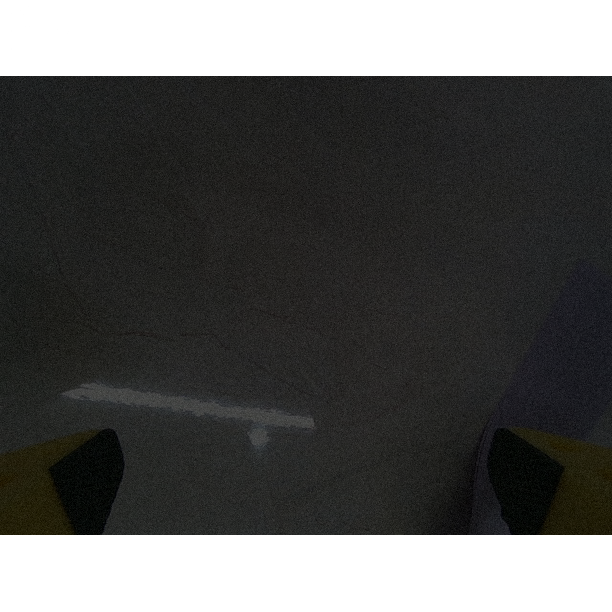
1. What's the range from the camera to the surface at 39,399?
Measured from the camera, the surface at 39,399 is 11.1 cm away.
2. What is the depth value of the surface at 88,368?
The surface at 88,368 has a depth from the camera of 11.4 cm.
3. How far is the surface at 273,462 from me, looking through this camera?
In this image, the depth of the surface at 273,462 is roughly 15.2 cm.
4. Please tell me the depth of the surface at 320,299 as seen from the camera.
From where the picture was taken, the surface at 320,299 is about 13.8 cm away.
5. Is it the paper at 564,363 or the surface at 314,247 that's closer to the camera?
For the paper at 564,363 versus the surface at 314,247, closer to the camera is the surface at 314,247.
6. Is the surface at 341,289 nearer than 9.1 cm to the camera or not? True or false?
false
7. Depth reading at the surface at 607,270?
The camera is separated from the surface at 607,270 by 20.1 cm.
